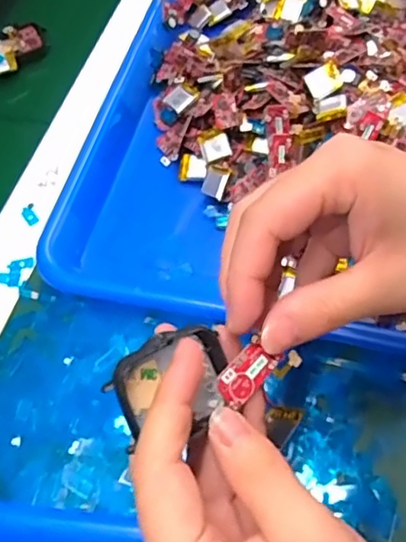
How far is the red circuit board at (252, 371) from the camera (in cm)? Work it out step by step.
Edges: (266, 352), (223, 403)
Actual size ≈ 2.6 cm
Size in the image = √((266 − 223)² + (403 − 352)²) = 67 px
Focal length ≈ 590 px
Depth = focal length × actual size ÷ size in the image = 590 × 2.6 ÷ 67 = 22.9 cm
